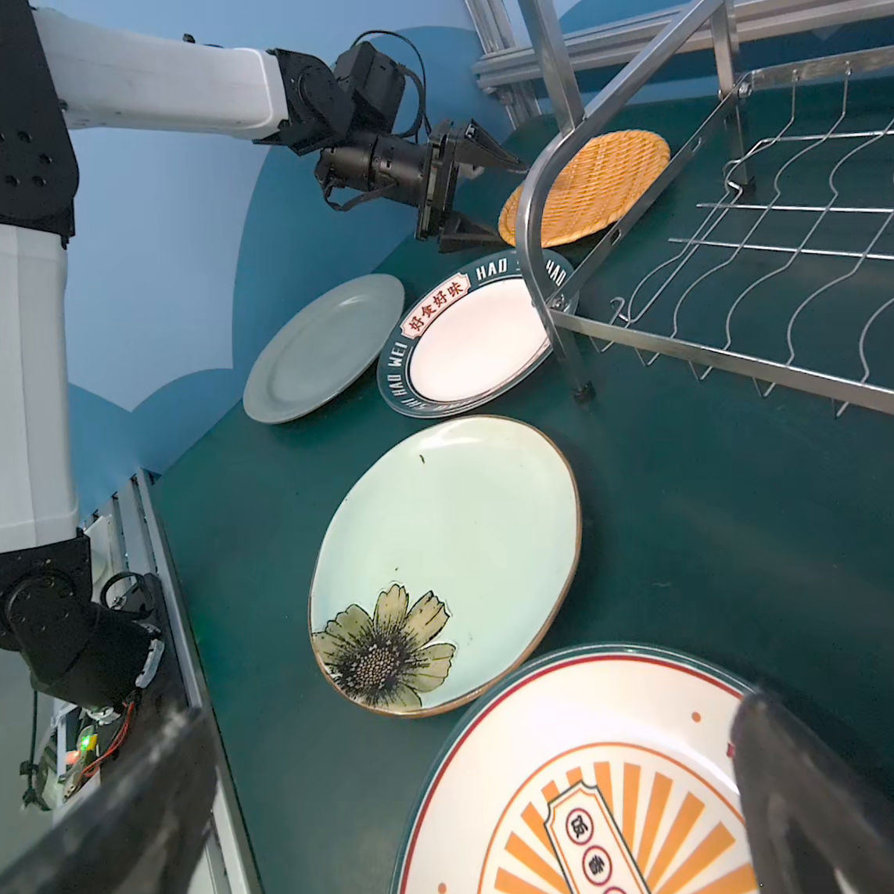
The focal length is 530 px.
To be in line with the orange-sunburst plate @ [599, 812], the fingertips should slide 6.1 centimetres right.
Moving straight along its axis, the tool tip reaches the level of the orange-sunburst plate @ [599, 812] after 7.6 centimetres.
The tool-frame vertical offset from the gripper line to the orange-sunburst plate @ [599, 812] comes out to 15.2 centimetres down.
